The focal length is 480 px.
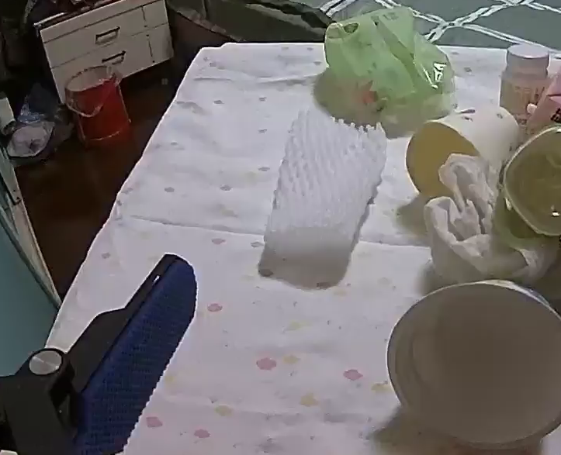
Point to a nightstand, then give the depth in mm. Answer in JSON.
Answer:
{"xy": [105, 39], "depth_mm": 1821}

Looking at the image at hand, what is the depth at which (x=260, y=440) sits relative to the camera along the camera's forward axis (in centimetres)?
24.4

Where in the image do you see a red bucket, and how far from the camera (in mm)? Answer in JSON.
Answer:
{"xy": [98, 105], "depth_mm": 1752}

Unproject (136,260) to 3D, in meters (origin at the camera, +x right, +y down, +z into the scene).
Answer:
(-0.110, 0.028, 0.352)

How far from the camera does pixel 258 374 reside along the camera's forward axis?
0.902ft

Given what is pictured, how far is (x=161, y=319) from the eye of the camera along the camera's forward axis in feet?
0.333

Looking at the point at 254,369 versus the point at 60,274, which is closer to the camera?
the point at 254,369

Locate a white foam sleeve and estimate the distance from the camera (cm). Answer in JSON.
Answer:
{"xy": [323, 205], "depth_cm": 34.1}

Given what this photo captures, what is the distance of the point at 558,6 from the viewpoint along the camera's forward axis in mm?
1067

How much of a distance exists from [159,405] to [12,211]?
1.552 metres

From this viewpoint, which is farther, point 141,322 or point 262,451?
point 262,451

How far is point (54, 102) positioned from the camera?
1.825m

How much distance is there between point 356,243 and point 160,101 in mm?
1883

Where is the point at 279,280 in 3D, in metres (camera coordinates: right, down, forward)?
(-0.001, 0.036, 0.325)

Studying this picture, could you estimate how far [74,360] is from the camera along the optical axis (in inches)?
3.20

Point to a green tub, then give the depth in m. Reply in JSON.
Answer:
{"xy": [552, 190], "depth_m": 0.208}

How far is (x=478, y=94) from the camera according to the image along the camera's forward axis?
0.460m

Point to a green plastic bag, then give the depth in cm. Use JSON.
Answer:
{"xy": [385, 74], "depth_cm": 42.6}

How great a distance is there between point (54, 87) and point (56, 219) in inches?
24.03

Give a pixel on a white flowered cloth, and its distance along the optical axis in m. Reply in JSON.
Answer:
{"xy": [249, 434], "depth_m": 0.248}

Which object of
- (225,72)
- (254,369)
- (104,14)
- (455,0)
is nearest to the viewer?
(254,369)

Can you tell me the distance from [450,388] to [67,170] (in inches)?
71.19

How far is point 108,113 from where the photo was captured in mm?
1794
